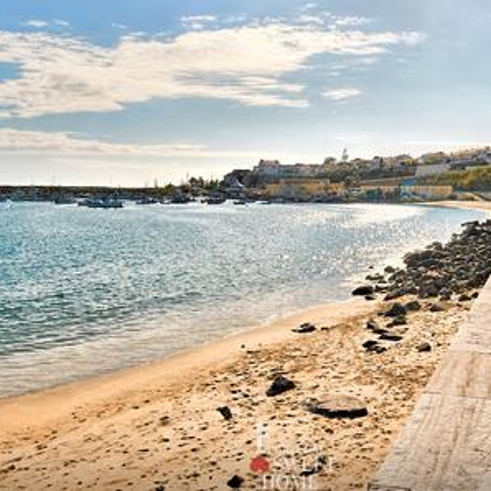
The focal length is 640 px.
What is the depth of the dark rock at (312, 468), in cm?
653.7
